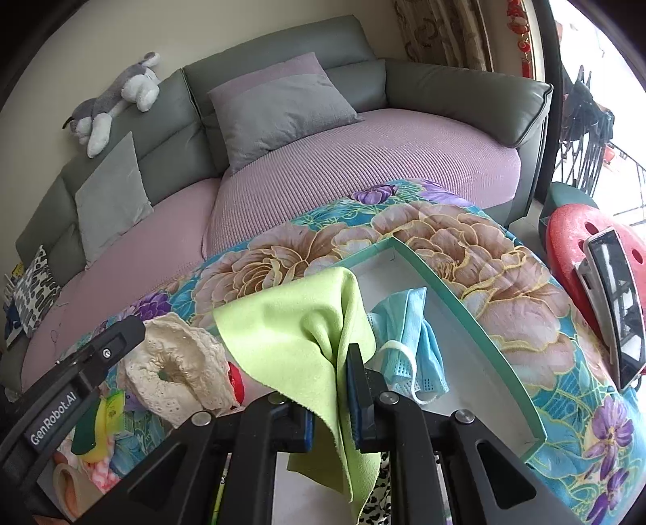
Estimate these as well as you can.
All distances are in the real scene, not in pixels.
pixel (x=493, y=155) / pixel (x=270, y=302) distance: 62 centimetres
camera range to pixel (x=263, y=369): 8 centimetres
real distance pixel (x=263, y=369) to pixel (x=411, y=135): 58 centimetres
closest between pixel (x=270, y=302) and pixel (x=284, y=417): pixel (x=284, y=417)
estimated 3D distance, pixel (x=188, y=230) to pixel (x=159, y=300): 23 centimetres
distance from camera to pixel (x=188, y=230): 51 centimetres
